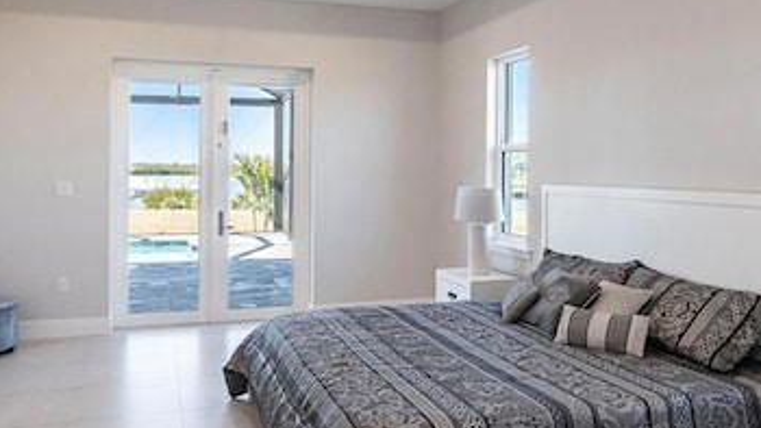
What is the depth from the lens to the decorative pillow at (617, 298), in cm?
309.2
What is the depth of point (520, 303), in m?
3.51
